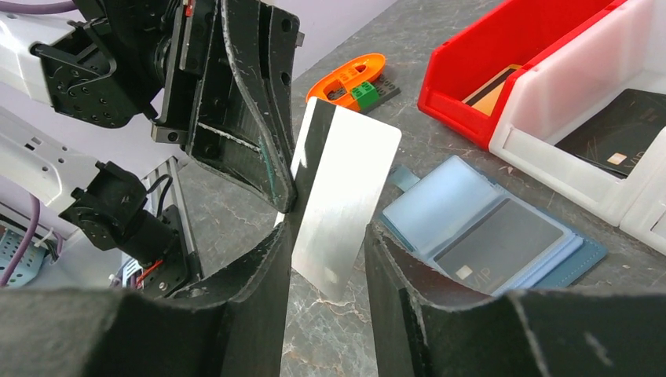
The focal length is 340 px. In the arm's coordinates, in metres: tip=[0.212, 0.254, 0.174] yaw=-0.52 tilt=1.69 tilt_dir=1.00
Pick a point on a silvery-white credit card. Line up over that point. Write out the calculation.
Silvery-white credit card: at (348, 143)
Going straight down, the gripper lands at: (334, 236)
Offset right in the image ≈ 0.020 m
Offset up in the image ≈ 0.025 m
Image right, in the arm's axes = (cos(yaw), sin(yaw)) = (cos(-0.52), sin(-0.52)) = (0.868, -0.497)
Image up, in the arm's axes = (-sin(yaw), cos(yaw)) = (0.497, 0.868)
Move = offset right × image right + offset up × image up = 0.020 × (0.868, -0.497) + 0.025 × (0.497, 0.868) = (0.030, 0.012) m
New position = tip + move = (0.212, 0.254) + (0.030, 0.012) = (0.242, 0.266) m
Distance to move = √(0.030² + 0.012²) = 0.032 m
Already lined up (within 0.02 m)? 0.032 ≥ 0.02, so no
